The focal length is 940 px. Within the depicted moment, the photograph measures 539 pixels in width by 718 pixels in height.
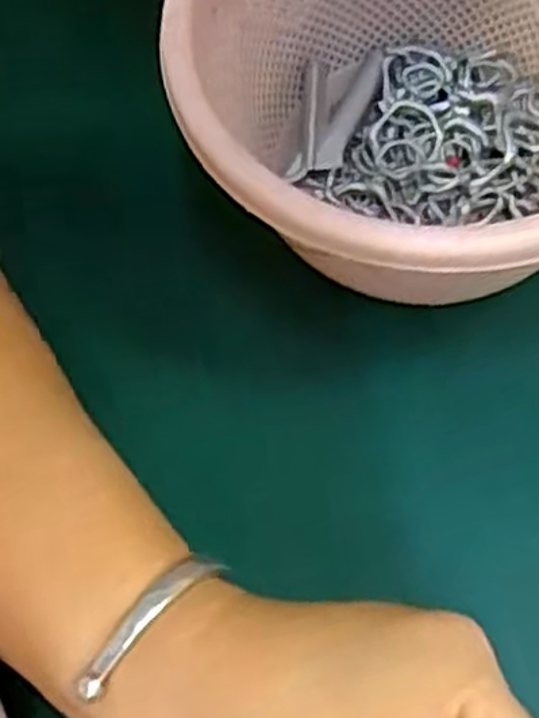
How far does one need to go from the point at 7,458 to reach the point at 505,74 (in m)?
0.213

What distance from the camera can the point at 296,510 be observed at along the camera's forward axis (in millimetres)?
302

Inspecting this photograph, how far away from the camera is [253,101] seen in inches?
12.14

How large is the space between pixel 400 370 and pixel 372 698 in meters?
0.126

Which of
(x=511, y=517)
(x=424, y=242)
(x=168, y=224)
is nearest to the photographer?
(x=424, y=242)

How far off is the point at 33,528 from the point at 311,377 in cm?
10.9

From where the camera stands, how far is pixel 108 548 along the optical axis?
22.4cm

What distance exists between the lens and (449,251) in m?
0.223

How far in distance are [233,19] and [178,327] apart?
102mm

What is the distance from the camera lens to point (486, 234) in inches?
8.76

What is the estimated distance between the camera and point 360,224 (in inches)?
8.88

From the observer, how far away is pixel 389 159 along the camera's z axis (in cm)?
32.6

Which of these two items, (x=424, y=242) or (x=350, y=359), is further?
(x=350, y=359)

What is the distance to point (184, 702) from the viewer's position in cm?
20.1

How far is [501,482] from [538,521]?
1.6 cm

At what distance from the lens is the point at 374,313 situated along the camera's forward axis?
11.93 inches

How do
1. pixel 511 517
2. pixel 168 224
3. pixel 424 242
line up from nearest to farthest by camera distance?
pixel 424 242
pixel 511 517
pixel 168 224

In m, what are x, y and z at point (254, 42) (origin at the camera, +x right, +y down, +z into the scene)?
(-0.005, -0.103, 0.302)

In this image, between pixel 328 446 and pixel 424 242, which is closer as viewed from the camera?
pixel 424 242

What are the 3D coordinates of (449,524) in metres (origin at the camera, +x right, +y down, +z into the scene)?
(0.055, 0.050, 0.289)

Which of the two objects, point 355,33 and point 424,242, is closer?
point 424,242

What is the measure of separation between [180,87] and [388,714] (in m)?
0.159

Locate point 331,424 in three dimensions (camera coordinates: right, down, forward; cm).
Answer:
(2.0, 2.1, 30.2)
